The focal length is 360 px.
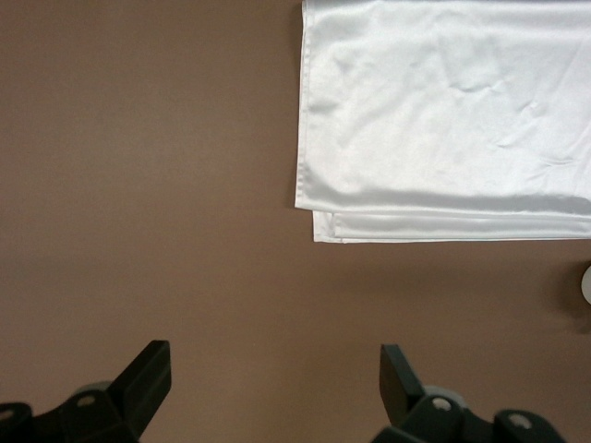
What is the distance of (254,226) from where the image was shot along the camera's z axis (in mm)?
563

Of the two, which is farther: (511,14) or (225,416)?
(225,416)

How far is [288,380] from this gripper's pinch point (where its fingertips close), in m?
0.473

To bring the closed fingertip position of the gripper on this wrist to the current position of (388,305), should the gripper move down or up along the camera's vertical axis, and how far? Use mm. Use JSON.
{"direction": "down", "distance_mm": 69}

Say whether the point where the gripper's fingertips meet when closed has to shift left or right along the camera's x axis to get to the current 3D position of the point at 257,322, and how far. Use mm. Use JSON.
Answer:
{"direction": "left", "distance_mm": 57}

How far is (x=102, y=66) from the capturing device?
532mm

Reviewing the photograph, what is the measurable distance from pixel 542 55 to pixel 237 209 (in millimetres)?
516

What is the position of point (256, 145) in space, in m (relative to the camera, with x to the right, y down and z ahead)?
(-0.064, -0.123, 0.548)

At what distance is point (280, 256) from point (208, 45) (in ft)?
1.103

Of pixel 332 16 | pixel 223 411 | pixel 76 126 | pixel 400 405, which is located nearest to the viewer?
pixel 400 405

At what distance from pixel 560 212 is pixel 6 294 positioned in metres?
0.889

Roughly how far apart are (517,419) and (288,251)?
1.573 feet

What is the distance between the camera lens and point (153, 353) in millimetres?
136

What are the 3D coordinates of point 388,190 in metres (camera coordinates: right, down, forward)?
(0.138, -0.054, 0.550)

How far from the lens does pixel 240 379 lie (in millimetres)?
593

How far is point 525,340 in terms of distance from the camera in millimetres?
590

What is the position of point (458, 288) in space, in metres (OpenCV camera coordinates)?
(0.260, 0.102, 0.578)

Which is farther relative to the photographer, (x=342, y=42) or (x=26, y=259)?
(x=26, y=259)

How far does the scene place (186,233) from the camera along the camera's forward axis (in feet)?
1.848

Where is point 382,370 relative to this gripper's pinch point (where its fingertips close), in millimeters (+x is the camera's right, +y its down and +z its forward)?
(45, -2, -17)

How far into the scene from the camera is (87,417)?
9.8 cm

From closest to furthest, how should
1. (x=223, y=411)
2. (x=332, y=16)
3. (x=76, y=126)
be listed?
(x=332, y=16), (x=76, y=126), (x=223, y=411)

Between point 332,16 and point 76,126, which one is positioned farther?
point 76,126

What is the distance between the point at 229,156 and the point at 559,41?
0.523 m

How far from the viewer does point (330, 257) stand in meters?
0.570

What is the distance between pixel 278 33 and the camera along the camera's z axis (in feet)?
1.735

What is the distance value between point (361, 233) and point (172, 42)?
15.95 inches
